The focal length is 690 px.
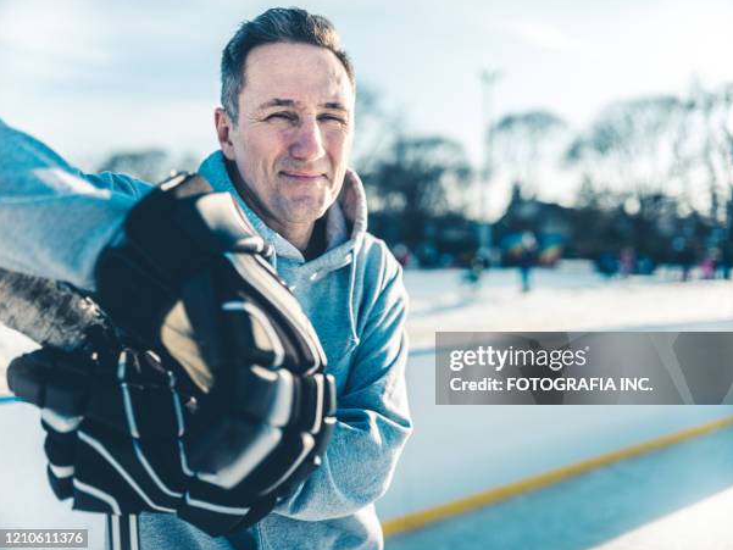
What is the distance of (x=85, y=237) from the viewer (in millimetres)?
500

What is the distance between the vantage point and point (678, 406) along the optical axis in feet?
16.0

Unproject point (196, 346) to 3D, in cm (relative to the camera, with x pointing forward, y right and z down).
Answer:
(51, -13, 5)

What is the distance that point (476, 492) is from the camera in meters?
3.60

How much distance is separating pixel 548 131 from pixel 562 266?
297 inches

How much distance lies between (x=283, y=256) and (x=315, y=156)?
149mm

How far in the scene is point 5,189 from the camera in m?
0.49

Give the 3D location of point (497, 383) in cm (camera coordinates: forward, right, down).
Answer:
(362, 69, 57)

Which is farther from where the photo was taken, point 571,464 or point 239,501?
point 571,464

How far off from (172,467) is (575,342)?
362 centimetres

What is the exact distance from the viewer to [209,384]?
0.53m

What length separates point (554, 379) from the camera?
3950 mm

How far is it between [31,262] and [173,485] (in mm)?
242

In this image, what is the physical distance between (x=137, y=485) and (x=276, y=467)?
0.14 metres

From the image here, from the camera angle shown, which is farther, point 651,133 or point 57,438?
point 651,133

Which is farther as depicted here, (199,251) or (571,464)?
(571,464)

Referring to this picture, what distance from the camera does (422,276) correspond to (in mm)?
20558

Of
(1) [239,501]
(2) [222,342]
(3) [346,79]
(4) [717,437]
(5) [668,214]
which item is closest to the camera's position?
(2) [222,342]

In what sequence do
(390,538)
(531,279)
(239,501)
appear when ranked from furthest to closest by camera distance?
(531,279) > (390,538) > (239,501)

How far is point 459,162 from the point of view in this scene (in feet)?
95.5

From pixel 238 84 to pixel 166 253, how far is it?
1.30 feet

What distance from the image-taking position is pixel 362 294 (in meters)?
0.98

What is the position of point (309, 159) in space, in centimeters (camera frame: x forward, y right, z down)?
(82, -7, -14)
